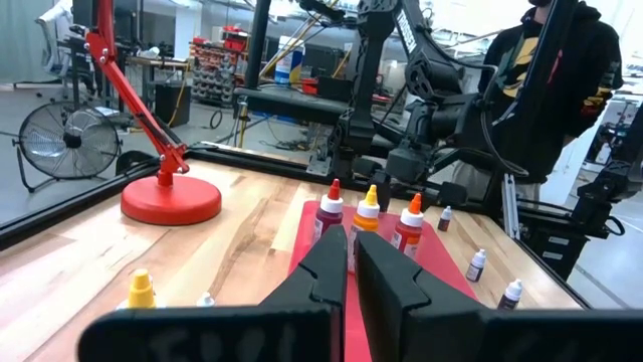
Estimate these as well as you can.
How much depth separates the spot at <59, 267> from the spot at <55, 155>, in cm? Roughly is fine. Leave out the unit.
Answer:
170
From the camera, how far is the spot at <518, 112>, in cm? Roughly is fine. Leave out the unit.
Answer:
69
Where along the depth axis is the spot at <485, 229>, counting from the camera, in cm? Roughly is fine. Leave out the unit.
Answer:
68
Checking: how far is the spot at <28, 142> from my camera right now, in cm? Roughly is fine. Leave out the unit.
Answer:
193
